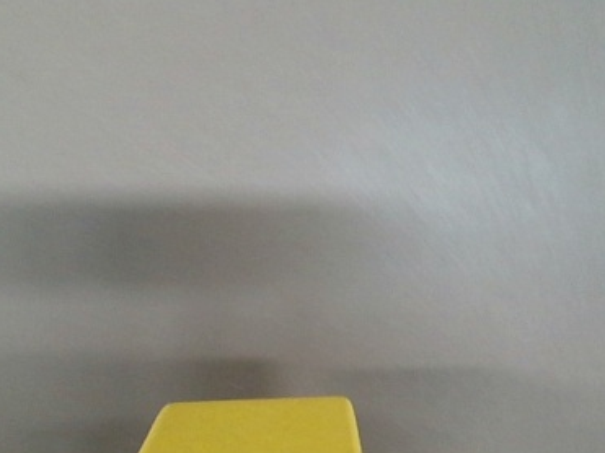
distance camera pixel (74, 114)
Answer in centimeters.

22.0 cm

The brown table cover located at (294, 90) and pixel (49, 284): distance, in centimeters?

10.9 cm

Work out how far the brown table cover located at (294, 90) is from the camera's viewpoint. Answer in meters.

0.217 m

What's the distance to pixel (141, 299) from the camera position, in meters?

0.220 m

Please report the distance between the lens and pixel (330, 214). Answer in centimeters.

21.7 cm

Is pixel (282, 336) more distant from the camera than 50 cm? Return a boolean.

false

